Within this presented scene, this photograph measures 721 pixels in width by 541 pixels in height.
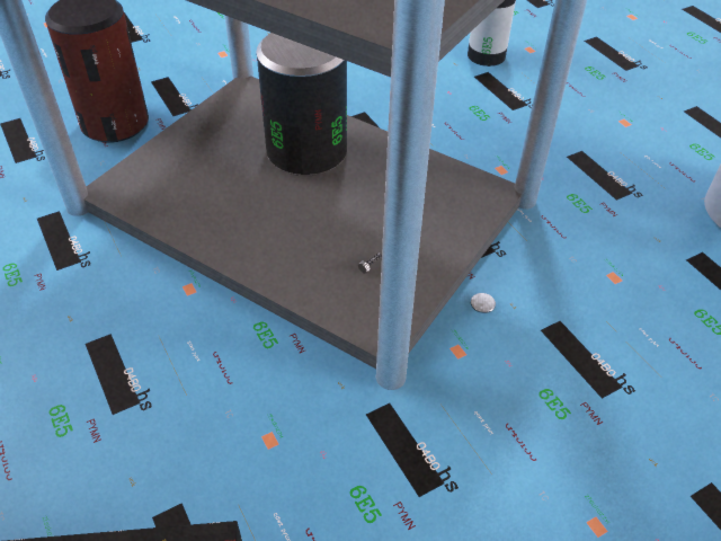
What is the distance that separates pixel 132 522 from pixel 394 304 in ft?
0.697

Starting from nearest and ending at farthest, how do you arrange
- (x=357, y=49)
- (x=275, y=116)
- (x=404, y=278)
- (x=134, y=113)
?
(x=357, y=49) → (x=404, y=278) → (x=275, y=116) → (x=134, y=113)

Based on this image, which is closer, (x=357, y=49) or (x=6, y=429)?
(x=357, y=49)

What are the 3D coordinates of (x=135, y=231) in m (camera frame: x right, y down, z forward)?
(-0.188, -0.032, 0.622)

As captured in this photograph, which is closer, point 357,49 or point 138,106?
point 357,49

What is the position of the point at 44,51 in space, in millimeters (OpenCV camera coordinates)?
(-349, -242, 823)

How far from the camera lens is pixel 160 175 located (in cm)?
66.2

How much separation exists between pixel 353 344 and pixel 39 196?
1.080 ft

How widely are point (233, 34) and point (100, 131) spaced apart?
6.26 inches

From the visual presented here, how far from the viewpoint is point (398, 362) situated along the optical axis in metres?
0.507

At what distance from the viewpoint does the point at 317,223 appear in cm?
62.3

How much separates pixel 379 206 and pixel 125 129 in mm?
261

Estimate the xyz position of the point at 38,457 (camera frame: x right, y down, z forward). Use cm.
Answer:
(-21.3, 12.3, 49.3)

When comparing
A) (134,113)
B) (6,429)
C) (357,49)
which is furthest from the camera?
(134,113)

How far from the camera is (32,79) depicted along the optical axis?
1.792ft

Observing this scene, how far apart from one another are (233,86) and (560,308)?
398 millimetres

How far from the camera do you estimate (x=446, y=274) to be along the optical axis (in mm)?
586

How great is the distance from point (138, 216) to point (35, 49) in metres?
0.153

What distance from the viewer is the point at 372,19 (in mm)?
368

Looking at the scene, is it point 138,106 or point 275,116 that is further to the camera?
point 138,106

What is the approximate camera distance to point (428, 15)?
318 millimetres

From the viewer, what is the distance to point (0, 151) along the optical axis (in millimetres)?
705

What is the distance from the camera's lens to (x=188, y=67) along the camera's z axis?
0.805 metres
